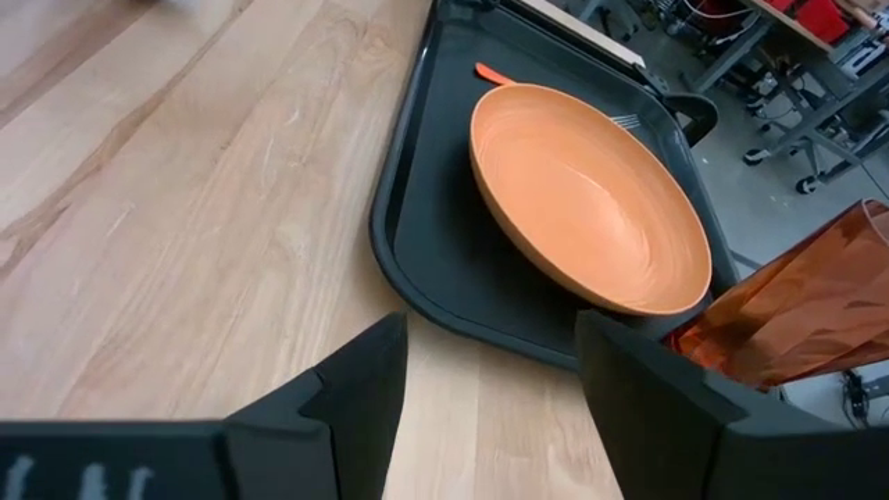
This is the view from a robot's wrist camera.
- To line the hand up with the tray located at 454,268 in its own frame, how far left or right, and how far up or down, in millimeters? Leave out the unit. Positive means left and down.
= [+5, +60]
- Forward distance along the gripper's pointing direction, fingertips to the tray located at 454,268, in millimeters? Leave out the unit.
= 182
